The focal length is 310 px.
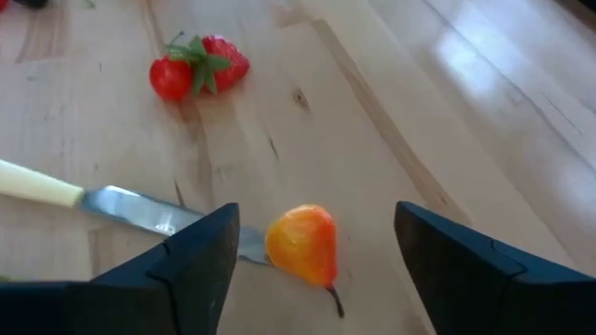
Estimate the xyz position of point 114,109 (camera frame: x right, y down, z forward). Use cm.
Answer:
(-10.9, -3.4, 17.9)

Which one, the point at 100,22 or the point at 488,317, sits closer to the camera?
the point at 488,317

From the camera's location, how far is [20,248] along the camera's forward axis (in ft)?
0.451

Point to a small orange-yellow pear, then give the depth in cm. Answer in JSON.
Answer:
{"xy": [302, 245], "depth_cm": 12.4}

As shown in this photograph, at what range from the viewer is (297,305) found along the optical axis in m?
0.135

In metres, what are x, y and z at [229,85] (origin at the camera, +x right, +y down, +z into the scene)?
(-0.041, -0.049, 0.183)

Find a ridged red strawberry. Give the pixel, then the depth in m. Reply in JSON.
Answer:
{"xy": [223, 57], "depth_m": 0.168}

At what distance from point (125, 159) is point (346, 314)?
0.137 m

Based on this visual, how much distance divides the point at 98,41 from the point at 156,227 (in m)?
0.148

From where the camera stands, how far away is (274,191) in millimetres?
161

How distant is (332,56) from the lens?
0.706 feet

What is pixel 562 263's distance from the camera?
153 millimetres

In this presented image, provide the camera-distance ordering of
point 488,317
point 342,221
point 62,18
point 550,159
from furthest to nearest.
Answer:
point 62,18, point 550,159, point 342,221, point 488,317

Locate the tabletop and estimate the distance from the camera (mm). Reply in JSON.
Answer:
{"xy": [439, 112], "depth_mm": 197}

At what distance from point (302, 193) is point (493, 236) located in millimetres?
101

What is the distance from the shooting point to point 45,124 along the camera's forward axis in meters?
0.171

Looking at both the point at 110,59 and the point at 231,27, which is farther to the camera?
the point at 231,27

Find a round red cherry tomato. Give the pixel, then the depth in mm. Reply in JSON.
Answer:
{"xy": [170, 78], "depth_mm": 169}

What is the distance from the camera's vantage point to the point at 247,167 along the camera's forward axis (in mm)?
167

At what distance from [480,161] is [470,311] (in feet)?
0.439

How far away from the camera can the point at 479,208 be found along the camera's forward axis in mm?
165

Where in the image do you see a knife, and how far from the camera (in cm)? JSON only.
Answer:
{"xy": [110, 206], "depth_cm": 14.4}
